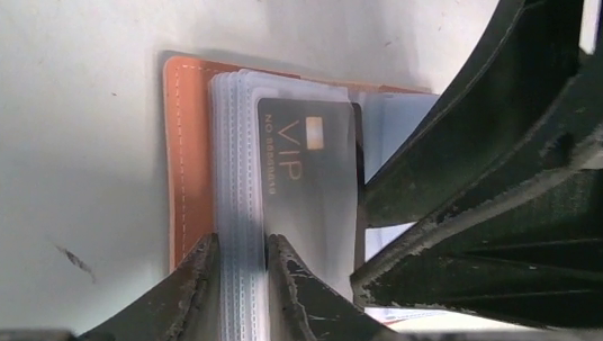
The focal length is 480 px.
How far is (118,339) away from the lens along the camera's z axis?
0.229 feet

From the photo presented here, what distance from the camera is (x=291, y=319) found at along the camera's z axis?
0.279ft

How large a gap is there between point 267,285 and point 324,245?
0.029m

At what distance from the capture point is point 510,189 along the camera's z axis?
0.125 metres

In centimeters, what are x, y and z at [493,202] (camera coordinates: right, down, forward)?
(4.8, 0.8, 12.9)

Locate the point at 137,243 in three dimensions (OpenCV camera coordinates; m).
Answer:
(-0.049, 0.022, 0.139)

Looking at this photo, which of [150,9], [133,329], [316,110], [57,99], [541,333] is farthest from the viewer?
[316,110]

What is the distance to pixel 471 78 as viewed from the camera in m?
0.166

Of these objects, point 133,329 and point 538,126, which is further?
point 538,126

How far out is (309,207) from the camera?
166 millimetres

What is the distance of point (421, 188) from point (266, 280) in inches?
2.81

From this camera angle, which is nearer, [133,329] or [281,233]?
[133,329]

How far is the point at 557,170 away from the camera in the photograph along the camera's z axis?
11.6 centimetres

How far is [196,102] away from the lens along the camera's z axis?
14.9 cm

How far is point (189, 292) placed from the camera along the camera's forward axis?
0.312ft

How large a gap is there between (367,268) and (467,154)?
0.184 feet

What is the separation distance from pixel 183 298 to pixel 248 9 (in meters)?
0.115

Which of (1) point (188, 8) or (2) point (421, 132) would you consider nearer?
(1) point (188, 8)

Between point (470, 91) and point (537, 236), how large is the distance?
0.052 meters

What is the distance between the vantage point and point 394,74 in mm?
234

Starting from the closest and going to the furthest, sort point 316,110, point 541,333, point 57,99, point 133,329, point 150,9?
1. point 541,333
2. point 133,329
3. point 57,99
4. point 150,9
5. point 316,110

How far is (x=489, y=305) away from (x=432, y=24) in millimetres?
158

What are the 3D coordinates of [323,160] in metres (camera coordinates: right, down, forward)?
(0.007, -0.003, 0.170)
